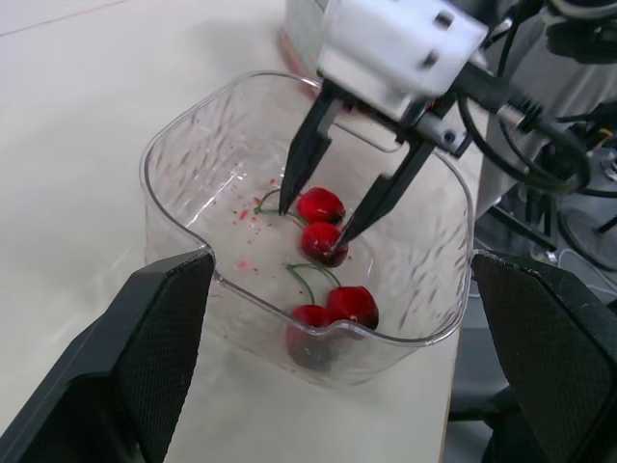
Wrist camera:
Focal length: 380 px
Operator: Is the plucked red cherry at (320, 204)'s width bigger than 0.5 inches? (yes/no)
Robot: Yes.
